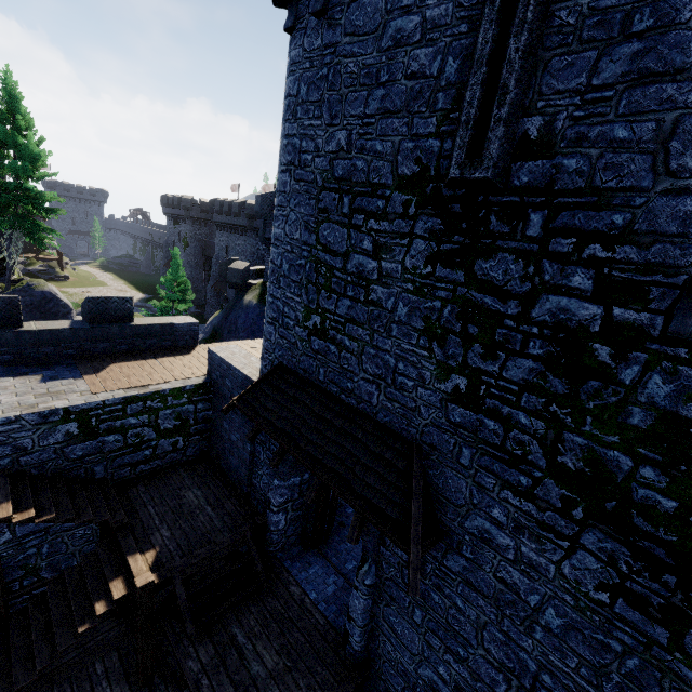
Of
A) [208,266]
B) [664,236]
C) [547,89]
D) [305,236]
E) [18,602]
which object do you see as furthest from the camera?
[208,266]

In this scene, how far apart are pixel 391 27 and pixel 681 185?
16.2 ft

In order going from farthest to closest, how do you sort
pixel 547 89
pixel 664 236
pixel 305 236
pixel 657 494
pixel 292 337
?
pixel 292 337, pixel 305 236, pixel 547 89, pixel 657 494, pixel 664 236

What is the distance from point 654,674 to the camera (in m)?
4.07

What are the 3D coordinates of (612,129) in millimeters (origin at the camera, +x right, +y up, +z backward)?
(2964, 2411, -3848)

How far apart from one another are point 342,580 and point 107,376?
29.8 feet

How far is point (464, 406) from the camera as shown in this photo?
5.42m

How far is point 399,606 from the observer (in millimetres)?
6812

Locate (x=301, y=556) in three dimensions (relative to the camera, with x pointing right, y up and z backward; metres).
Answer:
(-1.29, -6.04, -9.94)

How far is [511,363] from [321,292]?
4.13m

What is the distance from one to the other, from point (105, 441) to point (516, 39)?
12258 millimetres

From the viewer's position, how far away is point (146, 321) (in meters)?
13.0

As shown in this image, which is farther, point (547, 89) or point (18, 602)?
point (18, 602)

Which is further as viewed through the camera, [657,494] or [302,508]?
[302,508]

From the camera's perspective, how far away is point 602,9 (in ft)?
12.5

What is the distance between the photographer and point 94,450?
9586 millimetres

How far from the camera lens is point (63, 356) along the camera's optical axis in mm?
11320

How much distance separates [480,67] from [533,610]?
7.59 m

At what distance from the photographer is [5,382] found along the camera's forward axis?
31.1 feet

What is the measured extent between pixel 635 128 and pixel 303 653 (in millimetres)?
10743

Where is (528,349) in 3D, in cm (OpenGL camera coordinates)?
(247, -5, -469)

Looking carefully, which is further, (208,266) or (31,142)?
(208,266)

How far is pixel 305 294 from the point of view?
25.8ft
